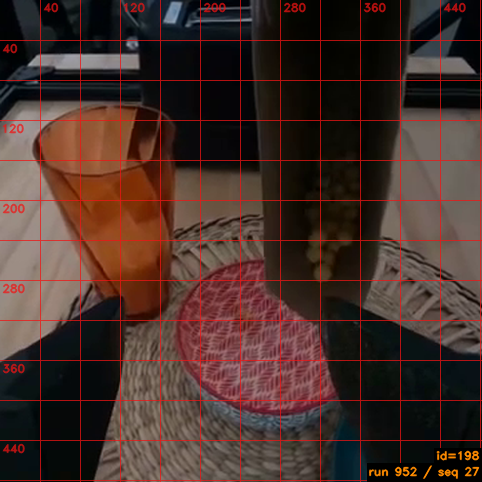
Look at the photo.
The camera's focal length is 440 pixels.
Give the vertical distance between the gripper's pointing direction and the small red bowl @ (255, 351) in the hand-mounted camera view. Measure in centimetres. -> 10.4 down
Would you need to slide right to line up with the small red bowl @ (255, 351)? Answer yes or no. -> yes
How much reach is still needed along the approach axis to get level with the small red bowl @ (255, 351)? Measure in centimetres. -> 14.3
